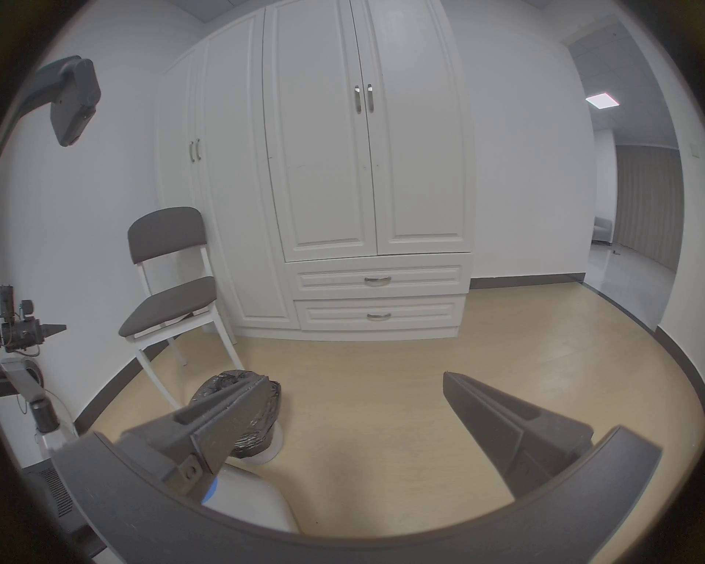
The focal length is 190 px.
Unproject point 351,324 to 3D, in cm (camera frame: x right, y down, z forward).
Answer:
(-0.2, 20.2, 90.3)

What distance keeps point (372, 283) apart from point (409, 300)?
0.608 feet

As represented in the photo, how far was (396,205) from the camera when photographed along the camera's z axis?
67.2 cm

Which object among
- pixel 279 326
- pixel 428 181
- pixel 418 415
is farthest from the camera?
pixel 279 326

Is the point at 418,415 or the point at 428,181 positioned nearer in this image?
the point at 418,415

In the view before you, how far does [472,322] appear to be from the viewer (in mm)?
969

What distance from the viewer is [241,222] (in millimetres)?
760

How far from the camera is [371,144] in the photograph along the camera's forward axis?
0.592 m

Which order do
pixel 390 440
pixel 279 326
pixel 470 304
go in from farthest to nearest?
pixel 470 304 > pixel 279 326 > pixel 390 440

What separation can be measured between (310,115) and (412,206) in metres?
0.521

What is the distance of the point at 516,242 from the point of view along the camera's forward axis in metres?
1.132

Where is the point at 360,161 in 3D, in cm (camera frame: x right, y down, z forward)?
(3.0, -43.7, 62.1)

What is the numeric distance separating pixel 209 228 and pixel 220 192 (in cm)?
18.8

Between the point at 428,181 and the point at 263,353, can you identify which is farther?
the point at 263,353

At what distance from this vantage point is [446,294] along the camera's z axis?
2.530 ft

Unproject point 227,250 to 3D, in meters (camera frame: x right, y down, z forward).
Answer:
(-0.611, -0.156, 0.823)

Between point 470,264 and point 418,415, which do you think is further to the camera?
point 470,264

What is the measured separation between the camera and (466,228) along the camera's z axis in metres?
0.665

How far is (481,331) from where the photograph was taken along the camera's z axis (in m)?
0.887

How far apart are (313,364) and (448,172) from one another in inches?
38.43

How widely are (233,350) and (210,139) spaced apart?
0.936 meters

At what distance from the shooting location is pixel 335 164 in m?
0.634

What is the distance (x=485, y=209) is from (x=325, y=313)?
1237 mm
